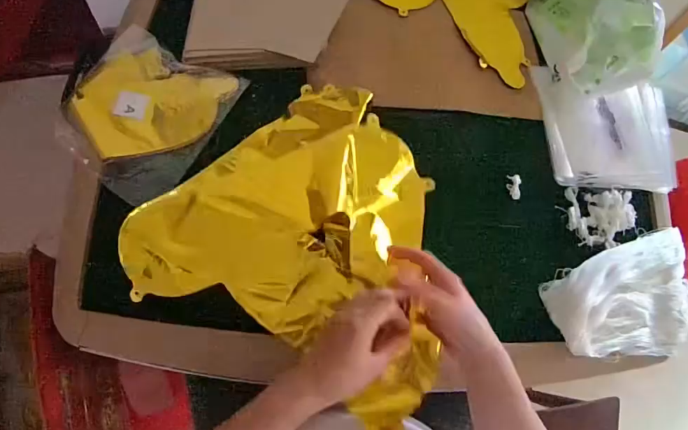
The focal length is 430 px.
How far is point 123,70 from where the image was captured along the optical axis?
541 millimetres

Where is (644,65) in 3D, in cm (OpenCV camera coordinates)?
(51.8, -26.4, 57.6)

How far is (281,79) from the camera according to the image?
0.57 m

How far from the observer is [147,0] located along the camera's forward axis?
0.62m

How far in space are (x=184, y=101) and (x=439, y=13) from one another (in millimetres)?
430

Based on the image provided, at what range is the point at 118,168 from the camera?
1.658 feet

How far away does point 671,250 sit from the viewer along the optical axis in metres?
0.55

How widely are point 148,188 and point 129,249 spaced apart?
105mm

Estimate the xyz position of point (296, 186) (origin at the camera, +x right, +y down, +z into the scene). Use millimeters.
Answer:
(-53, -32, 481)

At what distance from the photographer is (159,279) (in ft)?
1.44

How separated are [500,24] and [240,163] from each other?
50.0cm

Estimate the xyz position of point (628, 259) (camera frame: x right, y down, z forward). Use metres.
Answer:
(0.405, 0.061, 0.512)

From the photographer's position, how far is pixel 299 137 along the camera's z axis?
51.6 cm

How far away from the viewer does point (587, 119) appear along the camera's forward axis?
2.003ft

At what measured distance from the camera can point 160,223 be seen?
450mm

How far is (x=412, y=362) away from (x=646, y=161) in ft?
1.74

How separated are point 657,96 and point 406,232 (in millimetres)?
597
